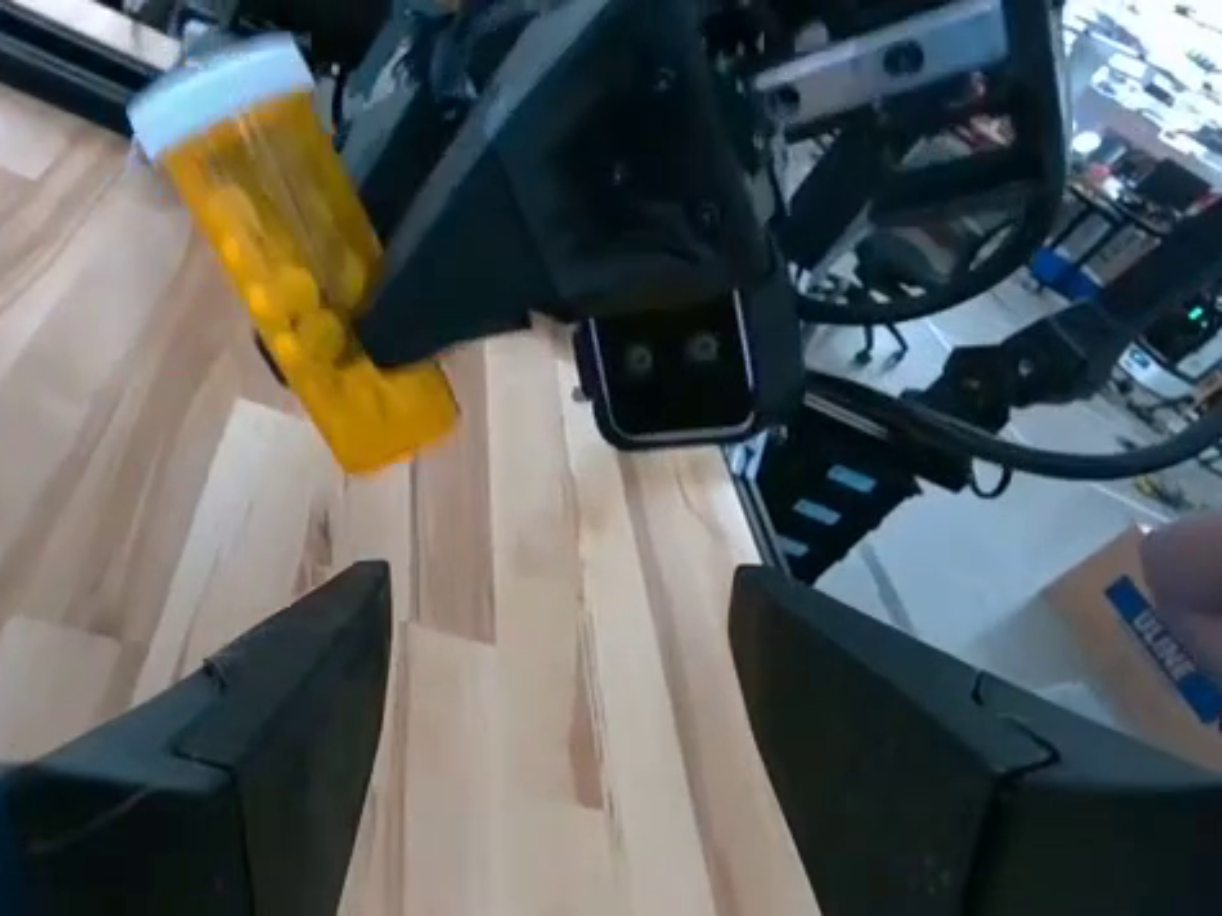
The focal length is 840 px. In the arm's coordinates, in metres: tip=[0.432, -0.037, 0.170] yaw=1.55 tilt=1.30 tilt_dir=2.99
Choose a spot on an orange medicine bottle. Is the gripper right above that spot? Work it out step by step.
Orange medicine bottle: at (225, 122)
Spot straight below the gripper: below the image
Error right in the image ~ -0.065 m
Error up in the image ~ 0.044 m
Image right, in the arm's axes = (cos(yaw), sin(yaw)) = (cos(1.55), sin(1.55)) = (0.021, 1.000)
Image up, in the arm's axes = (-sin(yaw), cos(yaw)) = (-1.000, 0.021)
Move = error right * image right + error up * image up = -0.065 * (0.021, 1.000) + 0.044 * (-1.000, 0.021) = (-0.045, -0.064) m
Target = tip + move = (0.432, -0.037) + (-0.045, -0.064) = (0.387, -0.101) m
Length of the move = sqrt((-0.045)**2 + (-0.064)**2) = 0.078 m
Lined up (within 0.02 m)? 0.078 >= 0.02, so no
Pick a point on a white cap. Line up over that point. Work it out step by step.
White cap: at (253, 70)
Spot straight below the gripper: below the image
Error right in the image ~ -0.064 m
Error up in the image ~ 0.048 m
Image right, in the arm's axes = (cos(yaw), sin(yaw)) = (cos(1.55), sin(1.55)) = (0.021, 1.000)
Image up, in the arm's axes = (-sin(yaw), cos(yaw)) = (-1.000, 0.021)
Move = error right * image right + error up * image up = -0.064 * (0.021, 1.000) + 0.048 * (-1.000, 0.021) = (-0.049, -0.063) m
Target = tip + move = (0.432, -0.037) + (-0.049, -0.063) = (0.383, -0.100) m
Length of the move = sqrt((-0.049)**2 + (-0.063)**2) = 0.080 m
Lined up before the move (within 0.02 m)? 0.080 >= 0.02, so no
